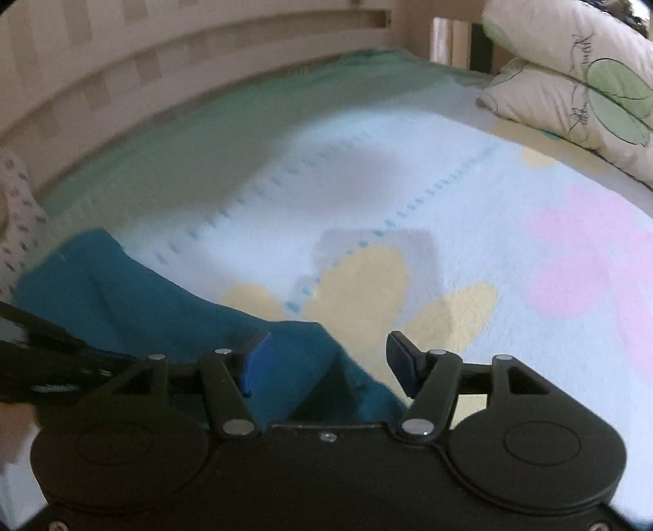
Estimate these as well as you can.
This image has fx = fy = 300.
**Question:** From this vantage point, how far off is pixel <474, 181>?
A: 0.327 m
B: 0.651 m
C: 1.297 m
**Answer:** A

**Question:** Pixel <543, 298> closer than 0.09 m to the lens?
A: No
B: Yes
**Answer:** A

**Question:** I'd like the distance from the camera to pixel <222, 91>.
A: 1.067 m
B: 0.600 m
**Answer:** B

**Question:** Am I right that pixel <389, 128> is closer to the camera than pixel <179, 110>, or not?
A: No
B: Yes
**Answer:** B

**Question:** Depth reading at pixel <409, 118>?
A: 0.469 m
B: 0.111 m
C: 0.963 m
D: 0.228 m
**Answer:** A

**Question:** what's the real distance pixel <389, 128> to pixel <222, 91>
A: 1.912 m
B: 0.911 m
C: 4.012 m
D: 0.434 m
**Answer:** D

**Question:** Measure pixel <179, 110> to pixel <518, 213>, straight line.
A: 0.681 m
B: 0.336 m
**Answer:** A

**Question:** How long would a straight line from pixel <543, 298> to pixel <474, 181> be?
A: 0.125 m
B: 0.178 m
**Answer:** B

